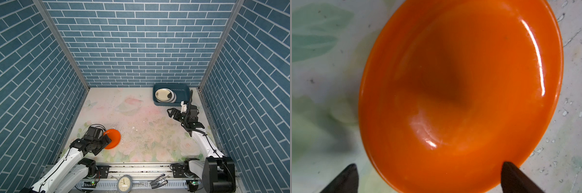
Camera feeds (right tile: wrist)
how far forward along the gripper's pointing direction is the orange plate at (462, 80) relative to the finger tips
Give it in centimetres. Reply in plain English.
Around 3.8 cm forward.
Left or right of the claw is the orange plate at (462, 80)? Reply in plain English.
Looks like right.
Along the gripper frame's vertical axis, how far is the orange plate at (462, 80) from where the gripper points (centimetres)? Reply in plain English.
3.4 cm up in the wrist view.
